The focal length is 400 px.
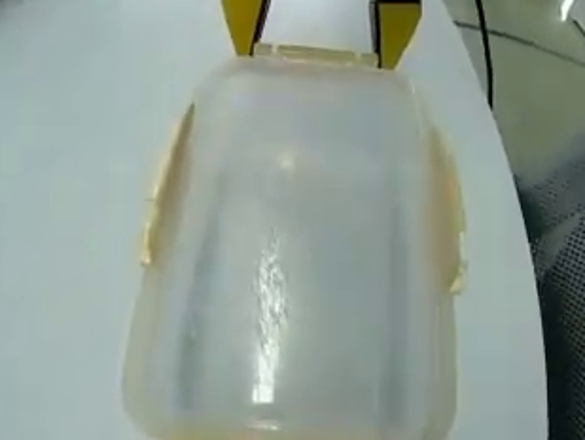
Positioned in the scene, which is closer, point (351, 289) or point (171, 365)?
point (171, 365)

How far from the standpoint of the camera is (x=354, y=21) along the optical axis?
33.1 centimetres

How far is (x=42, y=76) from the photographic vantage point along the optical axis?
0.974ft

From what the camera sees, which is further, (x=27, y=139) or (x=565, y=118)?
(x=565, y=118)

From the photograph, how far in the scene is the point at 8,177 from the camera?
0.241 meters

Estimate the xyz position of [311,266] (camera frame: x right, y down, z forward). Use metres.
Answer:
(0.009, 0.022, 0.187)

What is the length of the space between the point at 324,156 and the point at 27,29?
0.392 metres

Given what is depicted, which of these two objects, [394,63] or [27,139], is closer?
[394,63]

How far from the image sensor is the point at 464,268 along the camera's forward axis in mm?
210

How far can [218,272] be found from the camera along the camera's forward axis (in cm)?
18.4

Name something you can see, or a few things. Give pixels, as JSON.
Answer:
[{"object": "clear plastic container", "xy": [292, 266]}]

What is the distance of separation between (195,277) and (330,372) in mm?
75

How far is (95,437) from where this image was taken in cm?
16.2

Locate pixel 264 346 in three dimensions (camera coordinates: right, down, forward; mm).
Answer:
(-12, 54, 167)

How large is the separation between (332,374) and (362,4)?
34.0 cm

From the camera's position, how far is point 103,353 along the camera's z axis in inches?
7.22

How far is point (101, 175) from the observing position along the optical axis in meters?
0.239

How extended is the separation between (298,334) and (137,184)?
0.454ft
